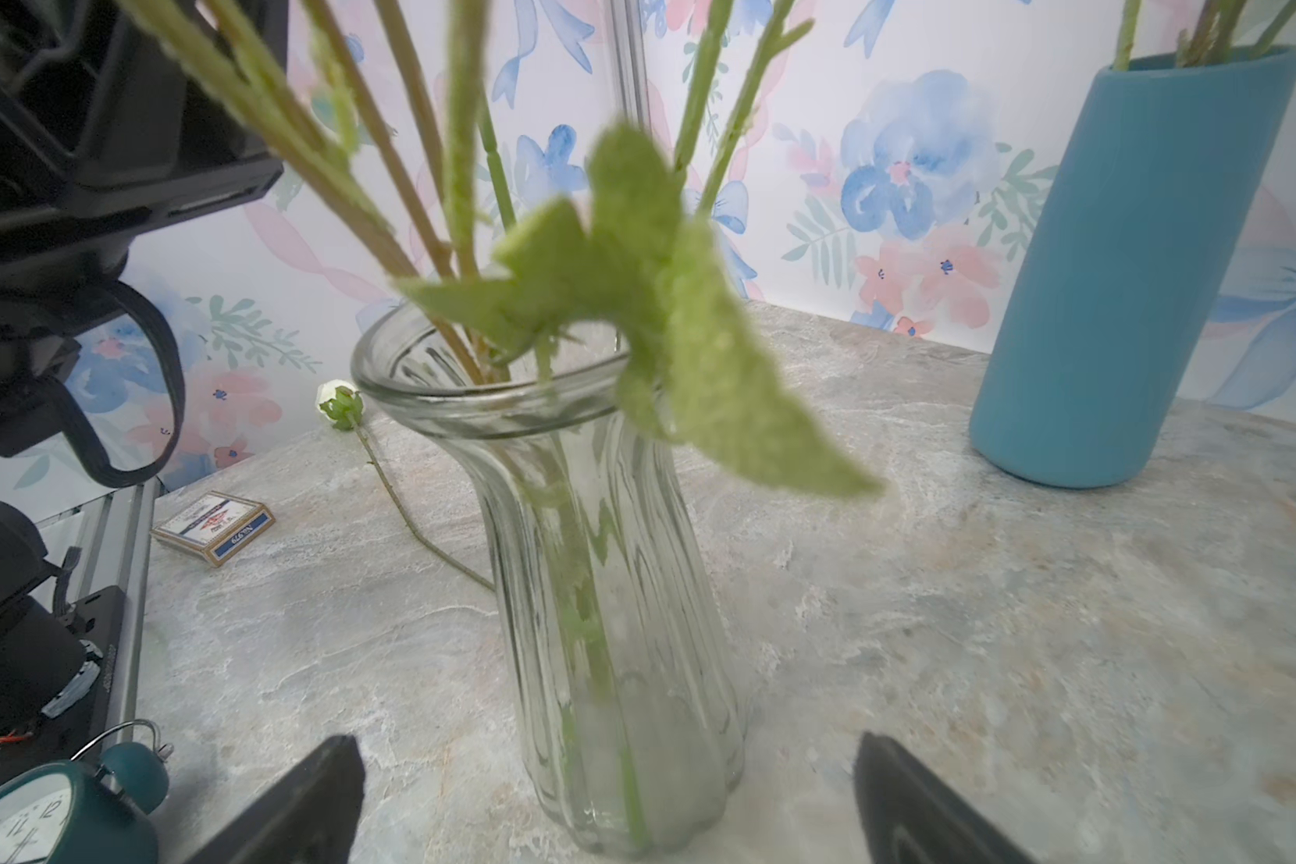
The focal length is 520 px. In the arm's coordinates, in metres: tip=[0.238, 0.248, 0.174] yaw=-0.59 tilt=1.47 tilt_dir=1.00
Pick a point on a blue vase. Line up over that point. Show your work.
Blue vase: at (1116, 281)
Going straight down, the gripper lands: below the picture
Offset right in the picture ~ 0.274 m
Offset up in the picture ~ 0.229 m
Picture right, in the arm's axes = (cos(yaw), sin(yaw)) = (cos(-0.59), sin(-0.59)) = (0.831, -0.556)
Picture up, in the arm's axes = (-sin(yaw), cos(yaw)) = (0.556, 0.831)
Move = offset right * picture right + offset up * picture up = 0.274 * (0.831, -0.556) + 0.229 * (0.556, 0.831) = (0.355, 0.038) m
Target = tip + move = (0.238, 0.248) + (0.355, 0.038) = (0.593, 0.286) m
Length of the move = sqrt(0.355**2 + 0.038**2) = 0.357 m
Lined up already (within 0.02 m)? 0.357 >= 0.02, so no
